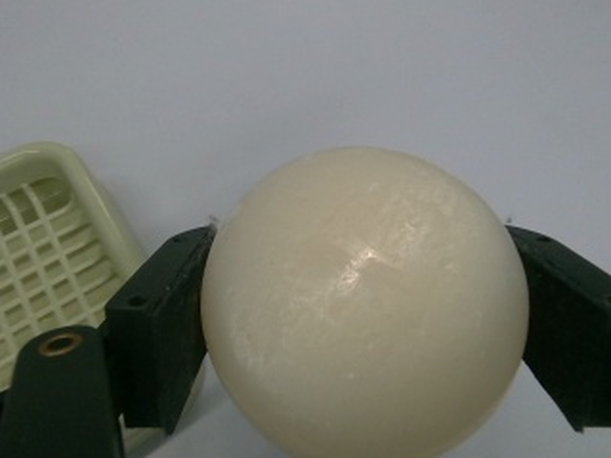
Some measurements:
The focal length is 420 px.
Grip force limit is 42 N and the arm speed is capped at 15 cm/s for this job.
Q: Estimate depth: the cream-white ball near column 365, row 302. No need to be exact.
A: 69 mm
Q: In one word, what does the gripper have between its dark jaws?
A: Ball
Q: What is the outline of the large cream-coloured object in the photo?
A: Round, like a circle
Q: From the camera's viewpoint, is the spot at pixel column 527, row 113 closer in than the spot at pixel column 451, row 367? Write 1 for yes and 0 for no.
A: 0
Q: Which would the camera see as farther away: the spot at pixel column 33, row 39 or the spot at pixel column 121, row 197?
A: the spot at pixel column 33, row 39
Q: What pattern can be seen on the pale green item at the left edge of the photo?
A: It has a grid of crossing bars with gaps between them.
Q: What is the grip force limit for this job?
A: 42 N
